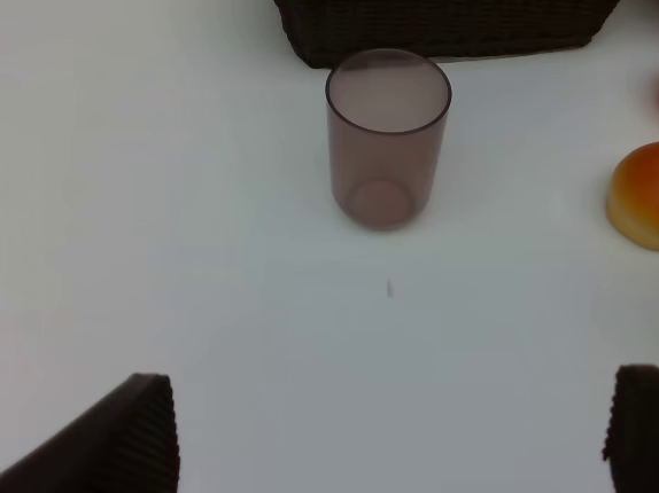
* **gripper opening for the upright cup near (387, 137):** 0.062 m.
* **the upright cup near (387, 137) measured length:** 0.109 m.
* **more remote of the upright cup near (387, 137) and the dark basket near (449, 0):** The dark basket.
